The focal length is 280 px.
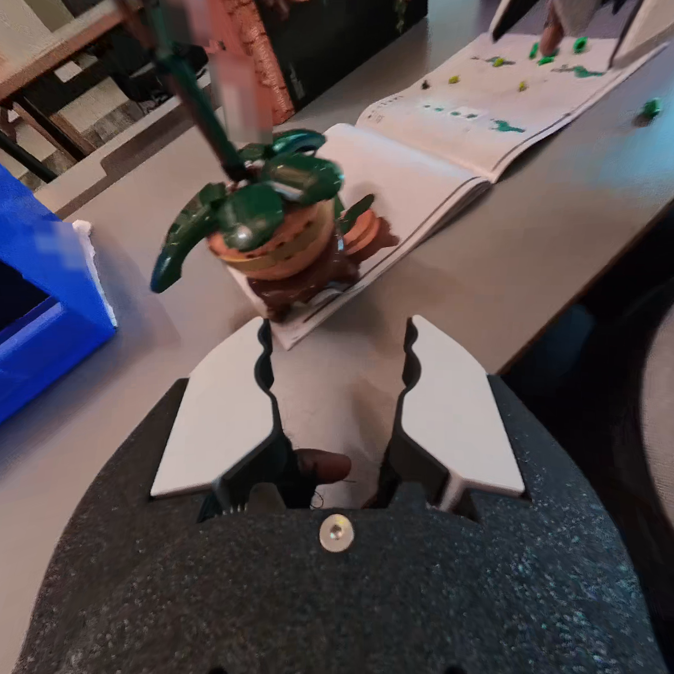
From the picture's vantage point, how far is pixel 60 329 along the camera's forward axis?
0.692 feet

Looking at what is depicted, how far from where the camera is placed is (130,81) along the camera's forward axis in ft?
5.283

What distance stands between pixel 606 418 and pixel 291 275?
0.253m

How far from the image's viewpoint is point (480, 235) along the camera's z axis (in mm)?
196

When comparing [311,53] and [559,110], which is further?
[311,53]

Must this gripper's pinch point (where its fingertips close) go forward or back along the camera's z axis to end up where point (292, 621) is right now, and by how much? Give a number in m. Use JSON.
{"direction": "back", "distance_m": 0.104}

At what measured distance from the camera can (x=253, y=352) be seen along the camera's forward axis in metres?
0.101

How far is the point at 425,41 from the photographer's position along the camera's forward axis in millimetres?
354

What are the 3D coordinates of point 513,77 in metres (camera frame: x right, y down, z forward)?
(0.167, -0.245, 0.267)

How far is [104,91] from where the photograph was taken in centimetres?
363.5

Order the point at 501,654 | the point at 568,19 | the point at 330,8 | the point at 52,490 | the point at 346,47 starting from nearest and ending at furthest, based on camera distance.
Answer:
the point at 501,654, the point at 568,19, the point at 52,490, the point at 330,8, the point at 346,47

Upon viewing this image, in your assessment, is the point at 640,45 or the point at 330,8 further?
the point at 330,8

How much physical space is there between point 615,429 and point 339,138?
0.340m

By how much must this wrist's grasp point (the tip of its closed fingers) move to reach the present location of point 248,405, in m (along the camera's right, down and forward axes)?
(-0.025, 0.028, -0.064)

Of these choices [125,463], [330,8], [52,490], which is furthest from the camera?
[330,8]

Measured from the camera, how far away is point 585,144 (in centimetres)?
20.5

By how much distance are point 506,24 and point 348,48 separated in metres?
0.304

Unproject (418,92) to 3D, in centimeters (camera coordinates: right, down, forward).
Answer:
(8.7, -26.2, 30.3)

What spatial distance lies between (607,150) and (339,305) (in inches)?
8.49

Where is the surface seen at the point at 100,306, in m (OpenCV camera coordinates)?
(-0.226, -0.029, 0.269)

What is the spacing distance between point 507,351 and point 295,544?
0.149 metres

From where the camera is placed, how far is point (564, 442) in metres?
0.232

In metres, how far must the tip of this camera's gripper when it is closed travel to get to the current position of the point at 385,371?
0.049

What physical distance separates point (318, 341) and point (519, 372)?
195mm

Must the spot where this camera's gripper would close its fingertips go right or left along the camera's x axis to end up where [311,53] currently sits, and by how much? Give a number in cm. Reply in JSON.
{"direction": "left", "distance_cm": 3.1}

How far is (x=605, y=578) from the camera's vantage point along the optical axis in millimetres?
47

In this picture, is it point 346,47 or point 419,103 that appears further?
point 346,47
